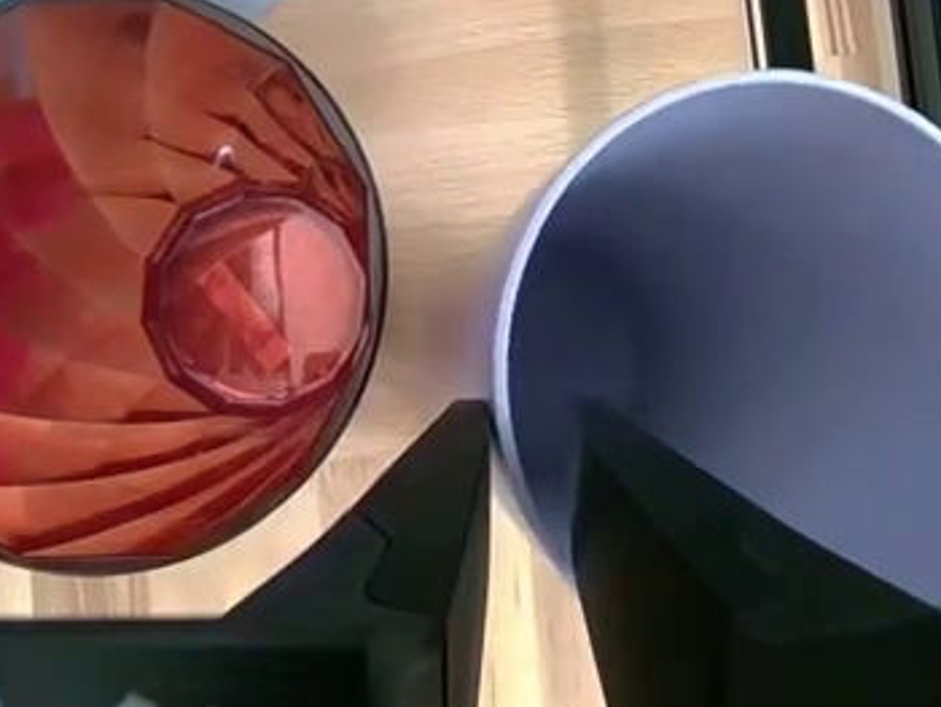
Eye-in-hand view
When the tall lavender plastic tumbler @ (781,340) is dragged toward the photo's centre, which side of it leads, left or right?
left
Which side should I shove the tall lavender plastic tumbler @ (781,340) from, right or left, so it slides out of the frame across the more distant side edge?
right
For someone behind the camera facing the same way, is the orange-red faceted translucent tumbler @ (90,283) on their right-hand side?
no
